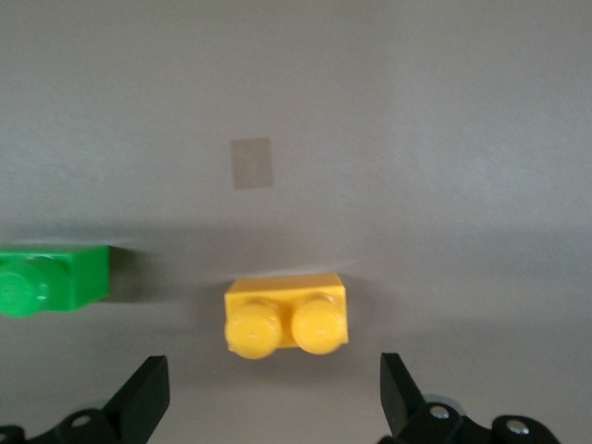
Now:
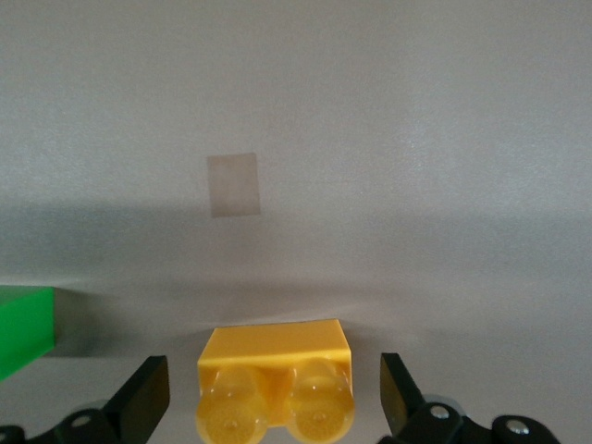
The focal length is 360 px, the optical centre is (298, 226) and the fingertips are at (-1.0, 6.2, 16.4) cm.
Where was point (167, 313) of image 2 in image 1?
[199, 266]
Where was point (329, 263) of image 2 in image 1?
[329, 226]
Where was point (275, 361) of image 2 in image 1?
[285, 295]
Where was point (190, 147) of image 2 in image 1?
[216, 133]
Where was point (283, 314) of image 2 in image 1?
[291, 267]
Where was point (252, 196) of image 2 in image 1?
[267, 173]
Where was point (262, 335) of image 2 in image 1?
[274, 281]
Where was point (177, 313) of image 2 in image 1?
[206, 266]
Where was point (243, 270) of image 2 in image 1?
[259, 232]
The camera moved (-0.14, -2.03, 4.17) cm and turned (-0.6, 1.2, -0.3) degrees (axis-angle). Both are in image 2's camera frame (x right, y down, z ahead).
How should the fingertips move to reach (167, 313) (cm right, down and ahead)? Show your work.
Match in image 1: (199, 266)
Lens distortion: small
Corrected for the turn = (199, 266) rotated by (0.6, -1.2, 0.3) degrees = (191, 262)
Shift in y = 262 − 313 = -51 px
Pixels from centre = 262 − 226 = 36 px
Depth = (focal length × move down − pixels from centre × move ahead) / shift = (360 × (-2.03) − 36 × 4.17) / (-51) = (-730.8 − 150.12) / (-51) = -880.92 / (-51) = 17.3 cm
Right of the camera = (x − centre x) × depth / focal length = (167 − 298) × 17.3 / 360 = -6.3 cm
Down from the camera = (y − centre y) × depth / focal length = (313 − 226) × 17.3 / 360 = 4.2 cm
Offset = (right, down, depth) − fingertips = (-6.3, 4.2, 17.3) − (-1.0, 6.2, 16.4) = (-5.3, -2.0, 0.9) cm
Between the fingers? no
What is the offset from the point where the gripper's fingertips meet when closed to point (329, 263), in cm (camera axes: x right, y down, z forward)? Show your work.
Match in image 1: (329, 226)
Lens distortion: small
Corrected for the turn = (329, 226) rotated by (0.6, -1.2, 0.3) degrees = (321, 222)
Shift in y = 222 − 263 = -41 px
Pixels from centre = 222 − 226 = -4 px
Depth = (focal length × move down − pixels from centre × move ahead) / shift = (360 × (-2.03) − (-4) × 4.17) / (-41) = (-730.8 − (-16.68)) / (-41) = -714.12 / (-41) = 17.4 cm
Right of the camera = (x − centre x) × depth / focal length = (329 − 298) × 17.4 / 360 = 1.5 cm
Down from the camera = (y − centre y) × depth / focal length = (263 − 226) × 17.4 / 360 = 1.8 cm
Offset = (right, down, depth) − fingertips = (1.5, 1.8, 17.4) − (-1.0, 6.2, 16.4) = (2.5, -4.4, 1.0) cm
Between the fingers? no
